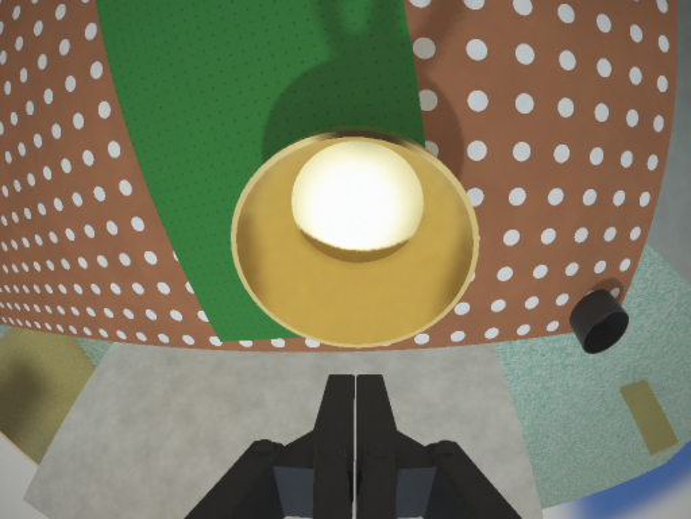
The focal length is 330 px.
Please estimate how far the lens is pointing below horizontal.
about 58 deg

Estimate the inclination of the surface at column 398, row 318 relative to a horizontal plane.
about 85 deg

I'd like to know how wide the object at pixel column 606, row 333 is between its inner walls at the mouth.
about 5.4 cm

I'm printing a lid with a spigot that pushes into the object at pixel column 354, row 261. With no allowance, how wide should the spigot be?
about 12.4 cm

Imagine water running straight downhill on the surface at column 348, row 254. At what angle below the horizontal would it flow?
about 2 deg

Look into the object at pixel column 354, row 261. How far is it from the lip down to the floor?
about 6.9 cm

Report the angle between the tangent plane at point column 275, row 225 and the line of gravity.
about 19 deg

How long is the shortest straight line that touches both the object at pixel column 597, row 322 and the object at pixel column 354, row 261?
about 17.1 cm

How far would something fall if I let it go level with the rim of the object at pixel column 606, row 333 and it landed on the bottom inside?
about 3.1 cm

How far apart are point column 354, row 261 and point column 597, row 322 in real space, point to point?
about 26.7 cm

